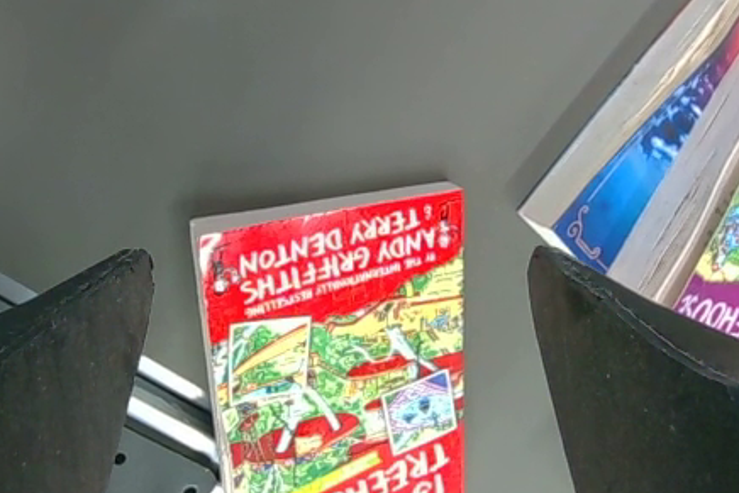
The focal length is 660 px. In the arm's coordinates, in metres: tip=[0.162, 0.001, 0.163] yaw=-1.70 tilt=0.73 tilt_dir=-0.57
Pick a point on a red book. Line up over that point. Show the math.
Red book: pixel (334, 305)
Where the gripper would land: (217, 152)
Error right in the picture: about 0.048 m
Error up in the picture: about -0.072 m
Picture right, in the arm's axes = (cos(yaw), sin(yaw)) = (cos(-1.70), sin(-1.70)) = (-0.129, -0.992)
Picture up, in the arm's axes = (-sin(yaw), cos(yaw)) = (0.992, -0.129)
Move = error right * picture right + error up * picture up = 0.048 * (-0.129, -0.992) + (-0.072) * (0.992, -0.129) = (-0.078, -0.038) m
Target = tip + move = (0.162, 0.001) + (-0.078, -0.038) = (0.084, -0.037) m
Distance to move = sqrt((-0.078)^2 + (-0.038)^2) = 0.087 m
Lined up already (within 0.02 m)? 0.087 >= 0.02, so no
